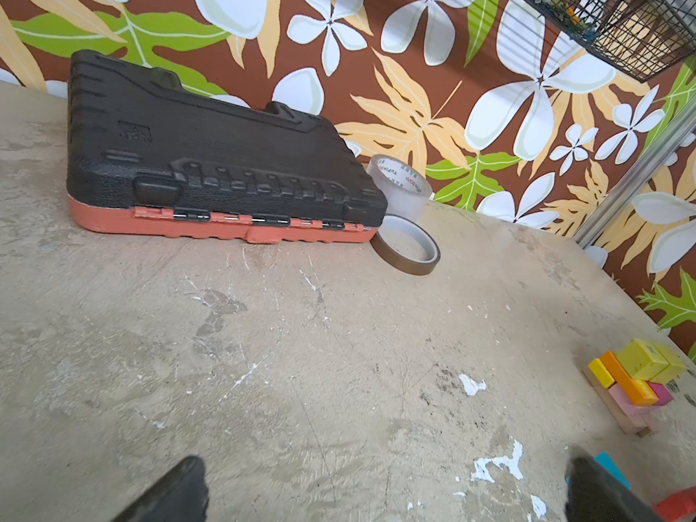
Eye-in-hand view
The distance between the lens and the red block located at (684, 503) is 30 cm.
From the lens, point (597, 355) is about 45 cm away.
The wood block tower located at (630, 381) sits 35 cm from the camera.
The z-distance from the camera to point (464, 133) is 59 cm.
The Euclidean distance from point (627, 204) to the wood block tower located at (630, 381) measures 58 cm.
